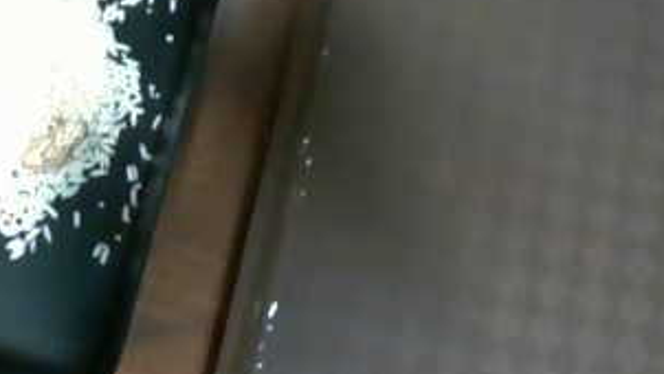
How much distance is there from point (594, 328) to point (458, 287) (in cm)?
5.6

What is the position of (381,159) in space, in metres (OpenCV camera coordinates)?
(0.018, -0.011, 0.291)

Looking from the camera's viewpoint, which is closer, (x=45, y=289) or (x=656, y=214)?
(x=45, y=289)

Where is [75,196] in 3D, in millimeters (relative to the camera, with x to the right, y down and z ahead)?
(-95, 4, 254)

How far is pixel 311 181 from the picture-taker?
28.0 centimetres

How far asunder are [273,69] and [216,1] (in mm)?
46

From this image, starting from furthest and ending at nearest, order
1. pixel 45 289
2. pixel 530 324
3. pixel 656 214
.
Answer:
pixel 656 214
pixel 530 324
pixel 45 289

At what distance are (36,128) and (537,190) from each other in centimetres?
19.9

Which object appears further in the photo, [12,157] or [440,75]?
[440,75]

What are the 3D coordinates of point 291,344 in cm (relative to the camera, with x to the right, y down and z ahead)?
(-1.6, 5.8, 26.3)

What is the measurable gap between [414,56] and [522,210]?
0.247 ft

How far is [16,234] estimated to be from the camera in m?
0.245

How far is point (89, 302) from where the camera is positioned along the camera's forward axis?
247mm

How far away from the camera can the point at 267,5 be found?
11.66 inches

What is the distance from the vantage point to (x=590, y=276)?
303 millimetres

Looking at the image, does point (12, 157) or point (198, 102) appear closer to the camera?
point (12, 157)

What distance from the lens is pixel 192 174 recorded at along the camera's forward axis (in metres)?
0.271

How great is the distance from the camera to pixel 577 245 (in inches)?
12.00

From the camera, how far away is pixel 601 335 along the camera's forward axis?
0.979 feet

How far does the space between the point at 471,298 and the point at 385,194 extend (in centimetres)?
5.1

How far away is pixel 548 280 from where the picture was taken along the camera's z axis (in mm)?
298

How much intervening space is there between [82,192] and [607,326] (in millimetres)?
209

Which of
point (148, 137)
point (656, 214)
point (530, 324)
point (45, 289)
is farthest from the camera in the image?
point (656, 214)
